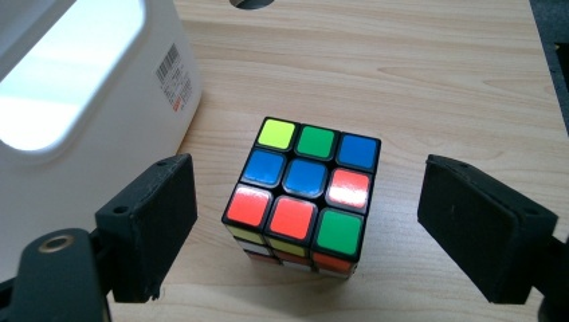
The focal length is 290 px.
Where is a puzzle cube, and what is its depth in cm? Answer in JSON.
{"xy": [295, 218], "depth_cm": 11.5}
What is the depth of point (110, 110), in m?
0.122
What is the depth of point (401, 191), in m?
0.178
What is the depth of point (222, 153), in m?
0.201
